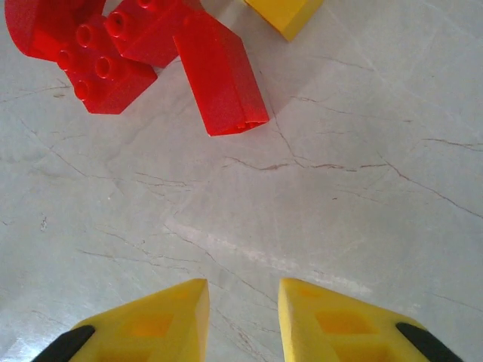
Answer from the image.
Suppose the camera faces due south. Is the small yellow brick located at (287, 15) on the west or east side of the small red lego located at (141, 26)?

west

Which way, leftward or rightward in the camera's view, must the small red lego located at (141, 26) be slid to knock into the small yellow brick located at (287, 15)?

rightward

